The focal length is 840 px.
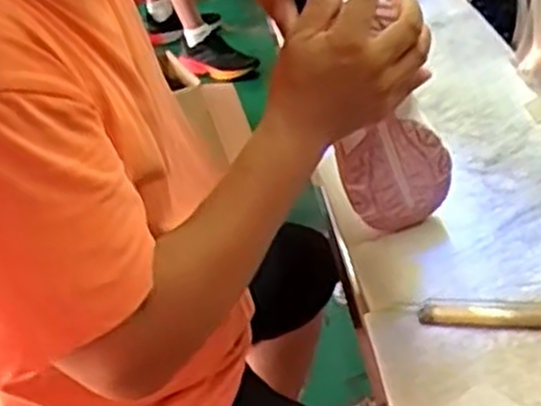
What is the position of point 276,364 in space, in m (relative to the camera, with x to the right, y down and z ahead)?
(0.009, 0.252, 1.300)

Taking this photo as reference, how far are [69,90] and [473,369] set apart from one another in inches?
15.24

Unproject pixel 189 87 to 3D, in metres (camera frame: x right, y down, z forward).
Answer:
(-0.224, -0.321, 2.351)

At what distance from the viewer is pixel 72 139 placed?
1.800ft

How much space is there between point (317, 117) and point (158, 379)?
0.773 feet

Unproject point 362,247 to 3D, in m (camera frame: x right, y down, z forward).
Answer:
(0.091, 0.044, 0.829)

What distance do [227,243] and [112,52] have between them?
0.185m

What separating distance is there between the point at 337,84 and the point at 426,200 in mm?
219

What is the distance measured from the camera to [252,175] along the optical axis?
643 mm

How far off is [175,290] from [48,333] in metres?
0.097

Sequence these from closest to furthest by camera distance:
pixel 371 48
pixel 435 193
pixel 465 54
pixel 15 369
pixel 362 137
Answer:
pixel 15 369 → pixel 371 48 → pixel 362 137 → pixel 435 193 → pixel 465 54

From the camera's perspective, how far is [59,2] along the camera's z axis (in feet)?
2.005

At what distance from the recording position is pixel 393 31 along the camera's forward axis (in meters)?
0.656

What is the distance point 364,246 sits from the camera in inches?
32.64

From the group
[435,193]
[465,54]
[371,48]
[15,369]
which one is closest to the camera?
[15,369]

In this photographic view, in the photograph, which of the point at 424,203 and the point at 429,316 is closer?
the point at 429,316

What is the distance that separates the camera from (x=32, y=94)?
52.2 cm

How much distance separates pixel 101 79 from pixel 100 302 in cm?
16.5

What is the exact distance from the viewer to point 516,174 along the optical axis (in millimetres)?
907

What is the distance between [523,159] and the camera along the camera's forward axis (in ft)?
3.083

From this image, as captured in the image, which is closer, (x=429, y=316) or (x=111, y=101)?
(x=111, y=101)

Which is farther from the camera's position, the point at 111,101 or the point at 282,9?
the point at 282,9

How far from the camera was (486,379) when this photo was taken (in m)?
0.671
